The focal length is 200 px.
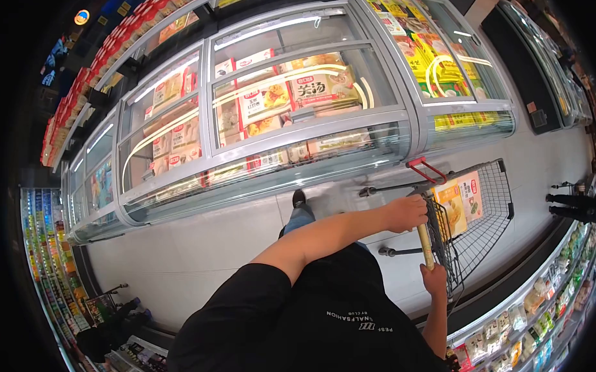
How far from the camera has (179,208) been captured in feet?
3.469

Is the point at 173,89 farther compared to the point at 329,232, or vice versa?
the point at 173,89

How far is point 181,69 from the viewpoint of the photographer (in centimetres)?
78.9

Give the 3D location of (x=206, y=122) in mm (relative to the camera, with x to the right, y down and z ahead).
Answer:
(-351, -243, 674)

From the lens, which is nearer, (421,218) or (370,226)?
(370,226)

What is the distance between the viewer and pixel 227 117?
931 millimetres

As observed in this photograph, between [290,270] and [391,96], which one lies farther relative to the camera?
[391,96]

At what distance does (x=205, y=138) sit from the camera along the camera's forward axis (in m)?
0.670

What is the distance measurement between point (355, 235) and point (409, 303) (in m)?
1.572

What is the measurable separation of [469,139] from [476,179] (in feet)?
0.813

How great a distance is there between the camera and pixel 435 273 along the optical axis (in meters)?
0.431

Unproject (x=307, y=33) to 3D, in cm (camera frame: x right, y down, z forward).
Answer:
(3.3, -79.6, 80.1)

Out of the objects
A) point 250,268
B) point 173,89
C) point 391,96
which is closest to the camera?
point 250,268

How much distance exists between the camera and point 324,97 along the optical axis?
0.829 m

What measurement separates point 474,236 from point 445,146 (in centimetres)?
56.1

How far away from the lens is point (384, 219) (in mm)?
408

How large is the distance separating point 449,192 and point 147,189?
4.831 feet

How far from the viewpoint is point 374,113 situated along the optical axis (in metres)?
0.598

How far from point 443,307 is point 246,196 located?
1.027m

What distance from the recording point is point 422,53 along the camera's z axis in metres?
0.729

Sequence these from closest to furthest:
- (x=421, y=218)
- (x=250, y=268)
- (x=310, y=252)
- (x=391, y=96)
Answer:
(x=250, y=268)
(x=310, y=252)
(x=421, y=218)
(x=391, y=96)

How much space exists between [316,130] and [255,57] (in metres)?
0.603

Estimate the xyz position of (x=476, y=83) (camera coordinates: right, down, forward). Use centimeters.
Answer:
(99.6, -60.7, 65.7)
